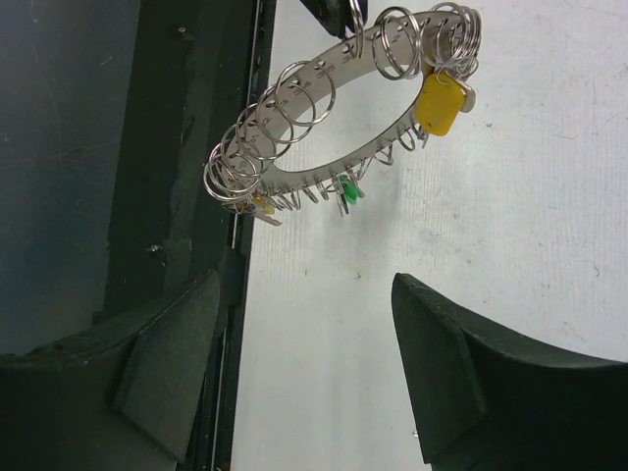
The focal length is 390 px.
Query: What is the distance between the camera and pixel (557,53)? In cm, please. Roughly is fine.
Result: 37 cm
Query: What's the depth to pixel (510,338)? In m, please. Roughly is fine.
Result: 0.09 m
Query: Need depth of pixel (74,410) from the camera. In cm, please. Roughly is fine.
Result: 6 cm
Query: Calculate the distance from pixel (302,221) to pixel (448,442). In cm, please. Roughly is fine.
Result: 30 cm
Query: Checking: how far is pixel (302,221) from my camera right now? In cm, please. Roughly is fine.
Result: 38 cm
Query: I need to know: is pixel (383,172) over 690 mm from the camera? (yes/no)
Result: no
